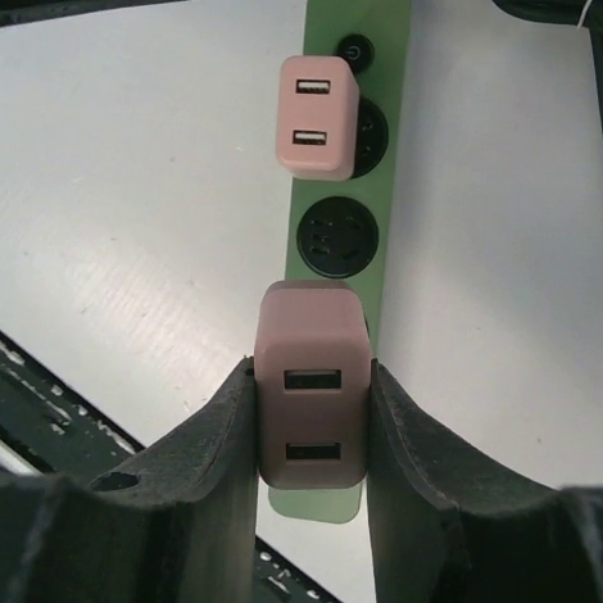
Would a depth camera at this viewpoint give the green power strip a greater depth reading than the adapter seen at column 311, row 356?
yes
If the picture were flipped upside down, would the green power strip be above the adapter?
no
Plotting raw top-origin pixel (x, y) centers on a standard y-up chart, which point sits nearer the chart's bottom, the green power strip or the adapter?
the green power strip
